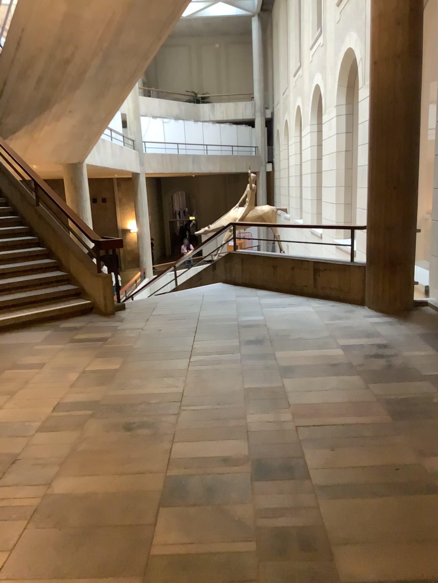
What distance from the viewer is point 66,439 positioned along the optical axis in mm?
2984

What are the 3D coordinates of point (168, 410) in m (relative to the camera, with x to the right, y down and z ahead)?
(-0.34, 0.86, 3.33)

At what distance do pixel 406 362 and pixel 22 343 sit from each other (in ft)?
12.0

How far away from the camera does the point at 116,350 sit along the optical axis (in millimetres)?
4656

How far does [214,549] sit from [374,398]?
5.71ft

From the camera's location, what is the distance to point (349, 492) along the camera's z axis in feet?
7.77

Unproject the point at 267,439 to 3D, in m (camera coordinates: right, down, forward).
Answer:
(0.29, 0.92, 2.89)

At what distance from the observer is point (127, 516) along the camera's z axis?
225 centimetres

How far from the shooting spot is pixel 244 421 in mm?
3131

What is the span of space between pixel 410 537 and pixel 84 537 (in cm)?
140

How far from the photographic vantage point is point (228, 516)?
87.6 inches

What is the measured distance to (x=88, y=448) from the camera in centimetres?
287

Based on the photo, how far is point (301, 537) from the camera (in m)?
2.07

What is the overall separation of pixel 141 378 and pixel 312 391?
1371 millimetres

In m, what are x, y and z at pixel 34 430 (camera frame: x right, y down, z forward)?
(-1.18, 0.93, 3.11)

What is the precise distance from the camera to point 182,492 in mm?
2418
